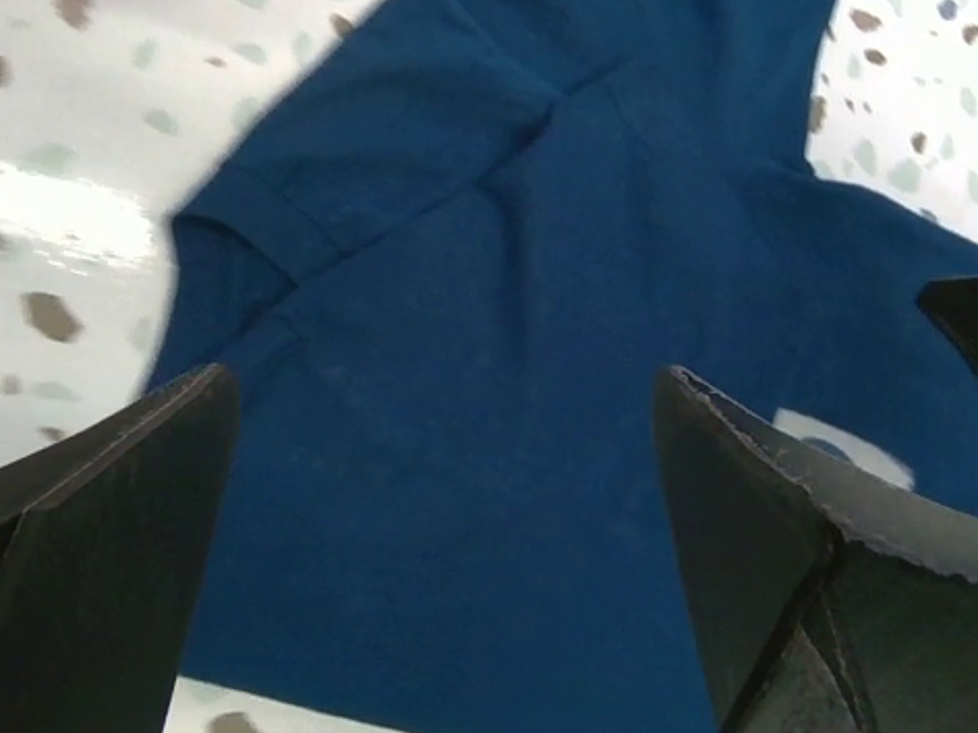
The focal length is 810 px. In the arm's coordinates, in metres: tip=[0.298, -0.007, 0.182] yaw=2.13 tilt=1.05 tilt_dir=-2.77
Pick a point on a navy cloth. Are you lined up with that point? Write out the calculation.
Navy cloth: at (539, 191)
Where the gripper would land if it went straight down: (321, 388)
Error right in the picture ≈ 0.088 m
Error up in the picture ≈ 0.082 m
Picture right, in the arm's axes = (cos(yaw), sin(yaw)) = (cos(2.13), sin(2.13)) = (-0.531, 0.848)
Picture up, in the arm's axes = (-sin(yaw), cos(yaw)) = (-0.848, -0.531)
Move = error right * picture right + error up * picture up = 0.088 * (-0.531, 0.848) + 0.082 * (-0.848, -0.531) = (-0.116, 0.031) m
Target = tip + move = (0.298, -0.007) + (-0.116, 0.031) = (0.182, 0.024) m
Distance to move = sqrt((-0.116)^2 + 0.031^2) = 0.120 m
Lined up (within 0.02 m)? 0.120 >= 0.02, so no
